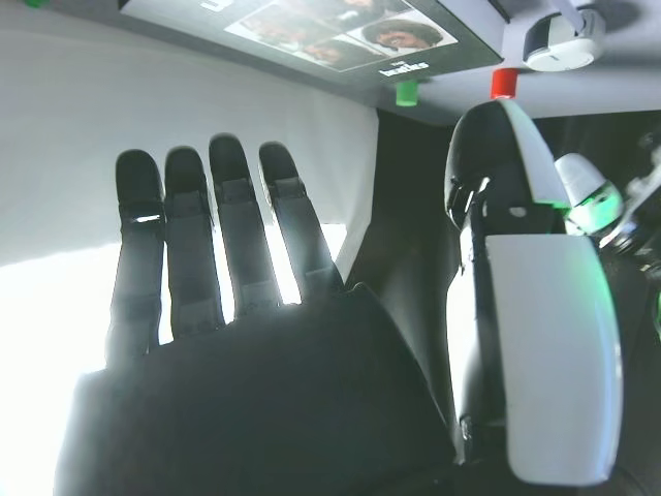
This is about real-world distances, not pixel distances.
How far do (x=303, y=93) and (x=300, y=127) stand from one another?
0.045m

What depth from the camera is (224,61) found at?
354mm

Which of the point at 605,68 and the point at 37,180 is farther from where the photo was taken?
the point at 605,68

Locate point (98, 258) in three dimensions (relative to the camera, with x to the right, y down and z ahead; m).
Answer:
(-0.221, -0.007, 0.302)

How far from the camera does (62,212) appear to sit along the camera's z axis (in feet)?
0.905

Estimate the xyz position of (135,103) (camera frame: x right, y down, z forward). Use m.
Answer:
(-0.186, -0.153, 0.300)

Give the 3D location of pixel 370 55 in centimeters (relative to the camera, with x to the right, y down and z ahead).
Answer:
(3.2, -18.1, 27.7)

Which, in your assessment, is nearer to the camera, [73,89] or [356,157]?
[73,89]

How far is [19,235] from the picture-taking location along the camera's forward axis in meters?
0.258

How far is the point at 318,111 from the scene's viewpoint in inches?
19.11

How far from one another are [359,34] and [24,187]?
11.50 inches

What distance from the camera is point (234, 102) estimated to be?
0.377 m

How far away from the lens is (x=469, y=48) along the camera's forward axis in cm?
25.6

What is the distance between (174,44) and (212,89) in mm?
54

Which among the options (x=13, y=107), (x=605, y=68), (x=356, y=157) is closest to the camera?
(x=13, y=107)

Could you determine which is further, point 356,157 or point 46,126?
point 356,157

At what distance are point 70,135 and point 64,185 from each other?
43 mm

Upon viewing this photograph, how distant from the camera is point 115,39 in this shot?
27.5cm

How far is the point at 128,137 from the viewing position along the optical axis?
302mm

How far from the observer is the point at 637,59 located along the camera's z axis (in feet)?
1.083

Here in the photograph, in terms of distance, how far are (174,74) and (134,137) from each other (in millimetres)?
76

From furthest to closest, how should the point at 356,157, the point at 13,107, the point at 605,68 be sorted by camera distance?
the point at 356,157 > the point at 605,68 > the point at 13,107

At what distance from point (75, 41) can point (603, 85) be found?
23.39 inches
